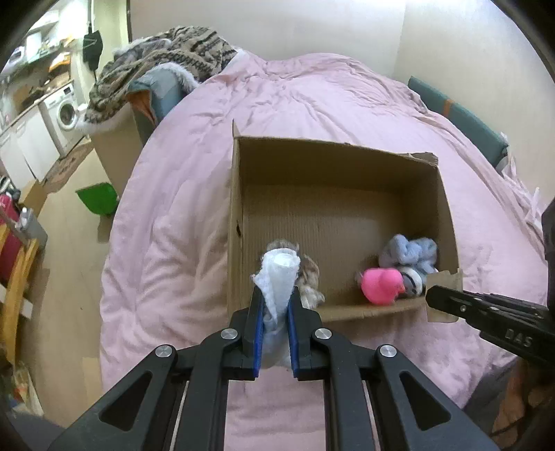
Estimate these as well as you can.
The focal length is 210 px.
the open cardboard box @ (333, 163) or the white soft cloth @ (279, 281) in front	the white soft cloth
the green bin @ (97, 200) depth from viewpoint	31.8 inches
depth reading for the light blue plush @ (409, 252)	9.5 inches
the pink plush toy @ (382, 285)/the pink bed cover @ (312, 97) farther from lens	the pink bed cover
depth of point (240, 360)	2.7 inches
